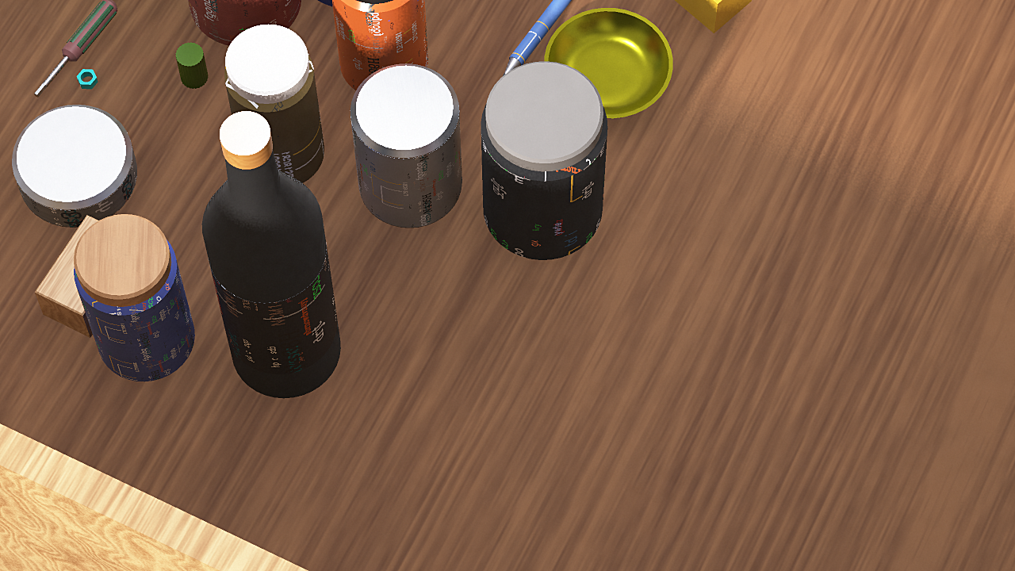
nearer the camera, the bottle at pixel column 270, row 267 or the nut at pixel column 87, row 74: the bottle
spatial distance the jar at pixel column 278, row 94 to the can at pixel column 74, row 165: 0.18 m
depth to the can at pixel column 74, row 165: 1.82 m
